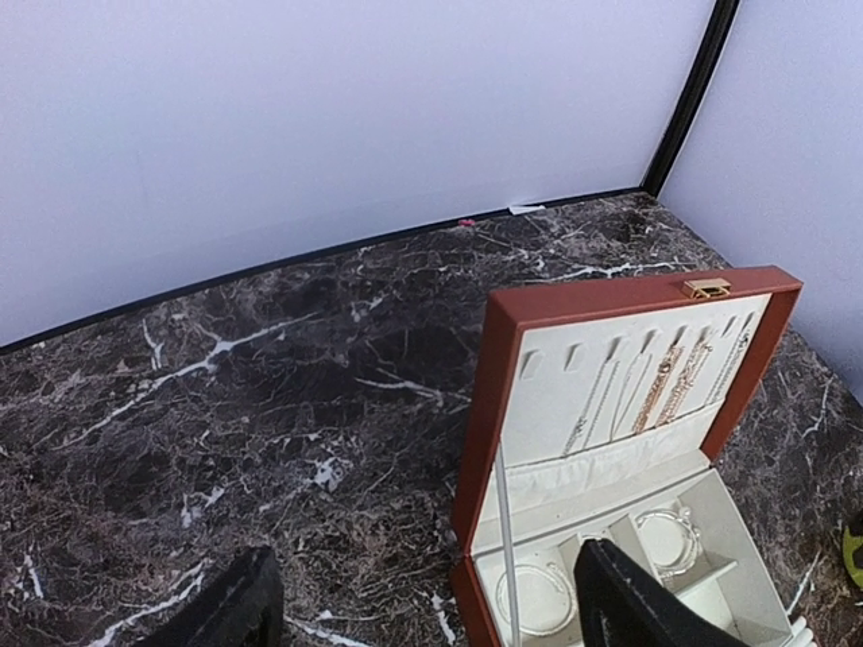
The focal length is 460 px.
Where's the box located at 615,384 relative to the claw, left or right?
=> I'm going with right.
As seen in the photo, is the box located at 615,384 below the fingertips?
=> No.
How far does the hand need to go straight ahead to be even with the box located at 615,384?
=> 5.8 in.
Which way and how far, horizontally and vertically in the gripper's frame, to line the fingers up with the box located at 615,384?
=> It's 4.2 in to the right and 1.7 in down in the gripper's frame.
